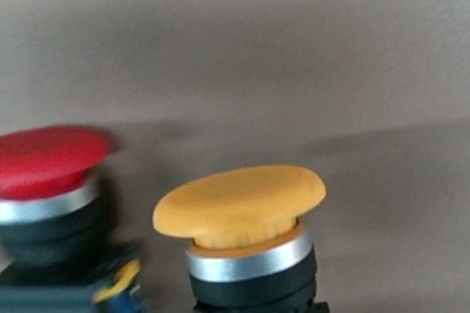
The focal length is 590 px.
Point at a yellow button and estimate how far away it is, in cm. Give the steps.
Location: (243, 208)
Opposite edges: (153, 221), (323, 196)
Span in pixels = sqrt((323 - 153)^2 + (221 - 196)^2) = 172 px
Real span: about 3.9 cm
Distance from the camera = focal length * real span / span in pixels = 590 * 3.9 / 172 = 13.4 cm
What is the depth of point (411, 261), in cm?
18.9
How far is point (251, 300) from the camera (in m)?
0.130
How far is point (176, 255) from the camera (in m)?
0.192
